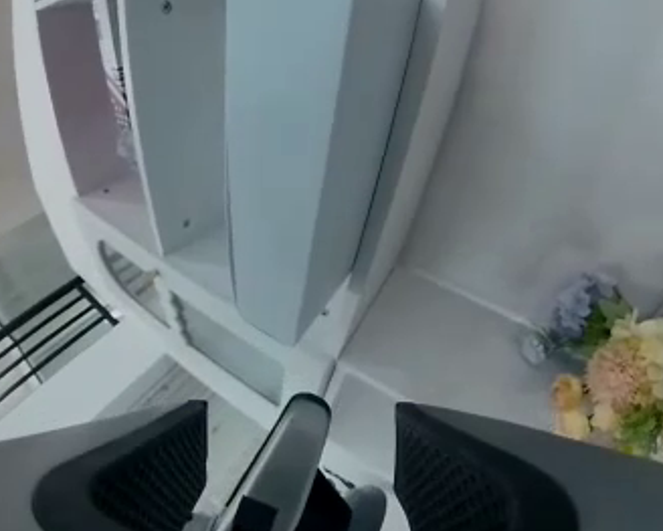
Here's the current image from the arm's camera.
- the spot at pixel <381, 233> depth estimate (centimeters): 24.7
- less depth (the spot at pixel <425, 132> vs the spot at pixel <294, 194>): spot at pixel <294, 194>
- distance camera to the spot at pixel <241, 237> (centimeters): 18.6
- the spot at pixel <348, 152> depth estimate (centimeters): 15.1
- the spot at pixel <332, 396> distance from lens (centimeters): 44.4
- the spot at pixel <433, 233> depth value (centimeters): 48.9
- dist the spot at pixel <241, 237> to the spot at pixel <348, 152> (centimeters): 8.5
